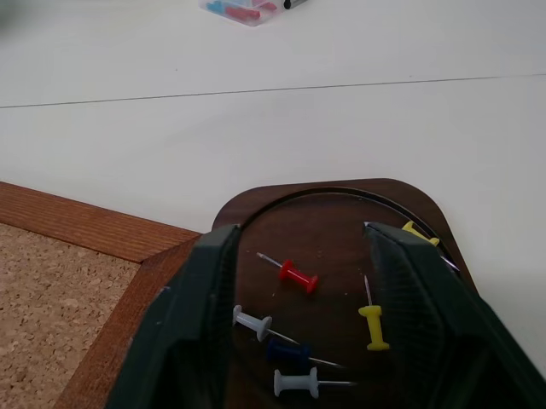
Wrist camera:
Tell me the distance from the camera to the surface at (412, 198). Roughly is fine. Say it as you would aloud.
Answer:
Fourteen centimetres
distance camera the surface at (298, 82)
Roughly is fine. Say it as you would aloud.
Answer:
Twenty-one centimetres
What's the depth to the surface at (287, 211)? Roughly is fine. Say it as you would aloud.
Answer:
Fourteen centimetres
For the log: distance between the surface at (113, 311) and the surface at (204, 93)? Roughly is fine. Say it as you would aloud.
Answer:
Fifteen centimetres
